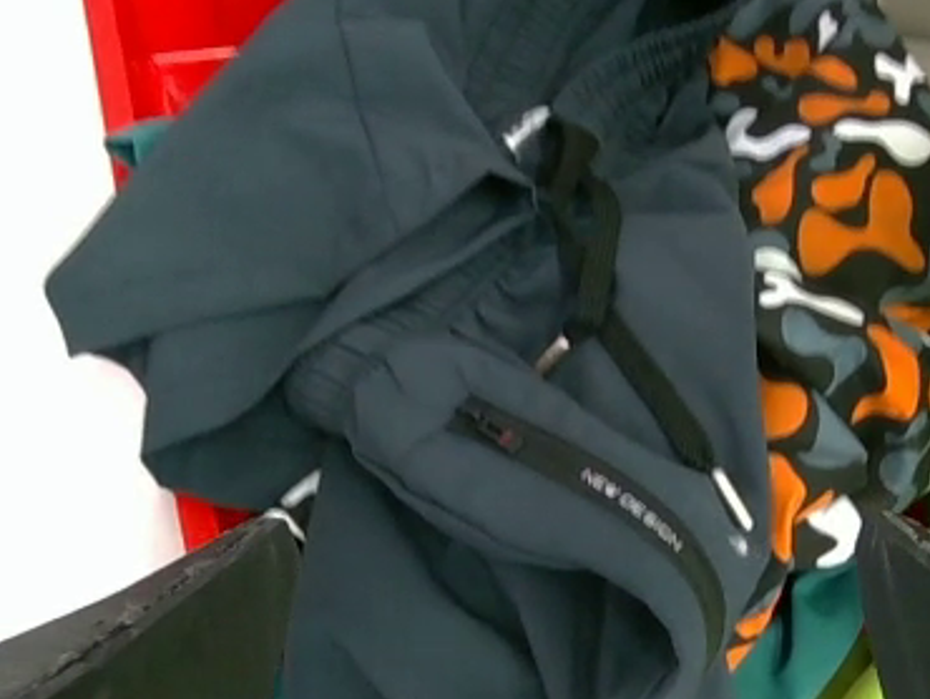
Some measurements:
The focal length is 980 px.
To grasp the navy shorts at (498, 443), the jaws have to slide left.
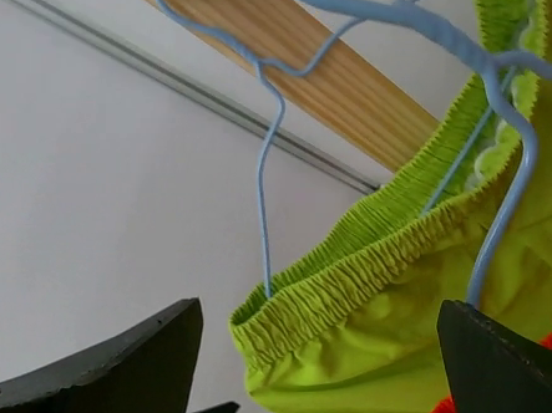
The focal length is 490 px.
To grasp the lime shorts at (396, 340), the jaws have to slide right.
